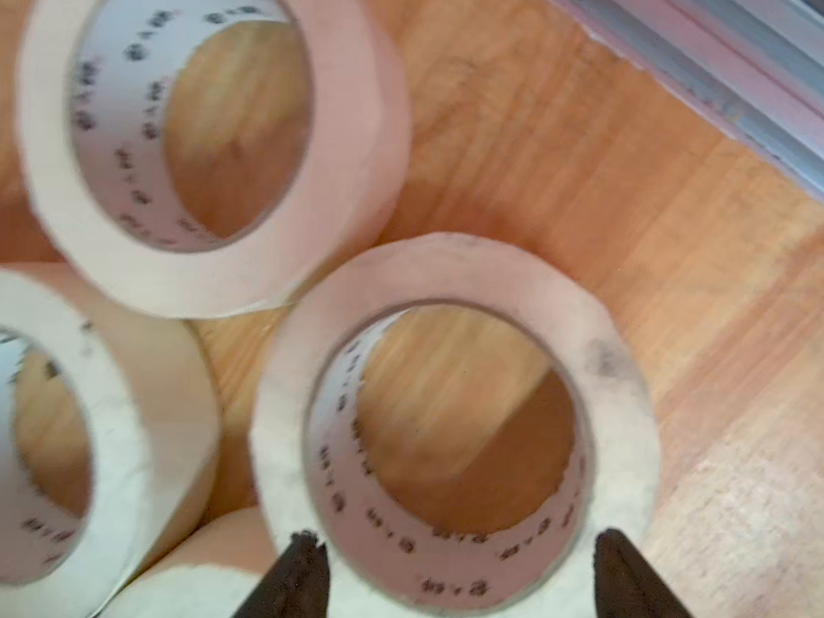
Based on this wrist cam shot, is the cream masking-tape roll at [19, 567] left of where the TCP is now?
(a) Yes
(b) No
a
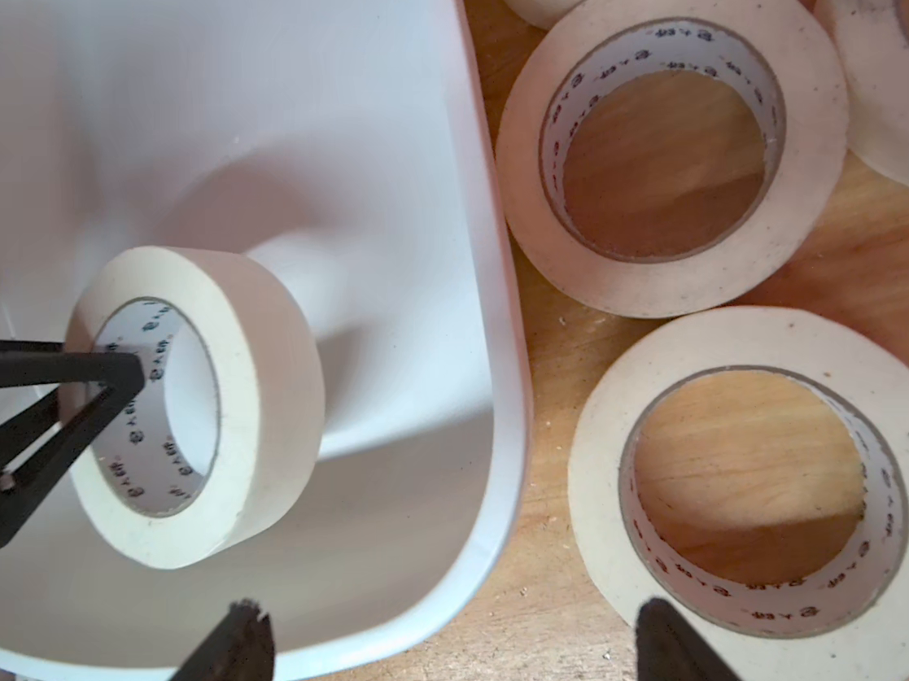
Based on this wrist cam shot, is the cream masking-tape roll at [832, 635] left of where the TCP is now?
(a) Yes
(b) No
b
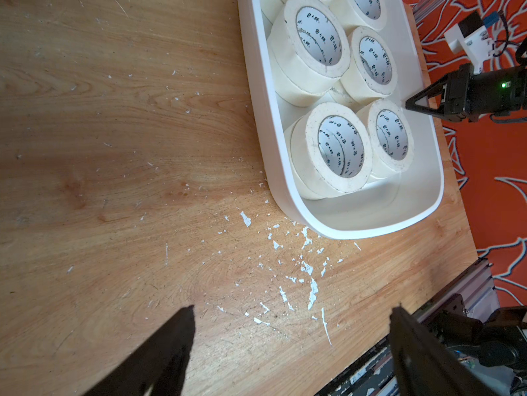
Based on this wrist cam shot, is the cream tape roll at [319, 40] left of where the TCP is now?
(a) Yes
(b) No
b
